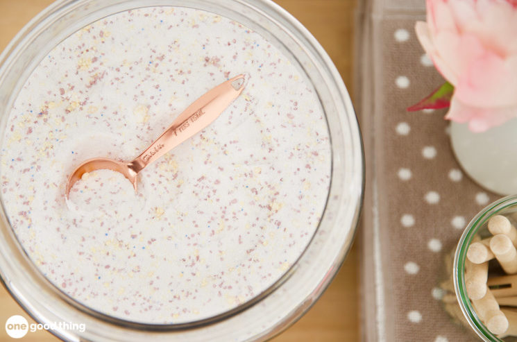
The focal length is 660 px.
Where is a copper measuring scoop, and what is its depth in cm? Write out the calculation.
Location: (171, 134)
Endpoints: (67, 197), (243, 86)
Size in pixels = √((243 − 67)² + (197 − 86)²) = 208 px
Actual size ≈ 11.4 cm
Distance = focal length × actual size / size in pixels = 660 × 11.4 / 208 = 36.2 cm
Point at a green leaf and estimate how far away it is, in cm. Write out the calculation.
Location: (435, 98)
Endpoints: (408, 111), (453, 89)
Size in pixels = √((453 − 408)² + (111 − 89)²) = 50 px
Actual size ≈ 2.5 cm
Distance = focal length × actual size / size in pixels = 660 × 2.5 / 50 = 33.0 cm
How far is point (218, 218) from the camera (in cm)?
36.4
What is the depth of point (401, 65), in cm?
42.6
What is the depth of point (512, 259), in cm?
36.4
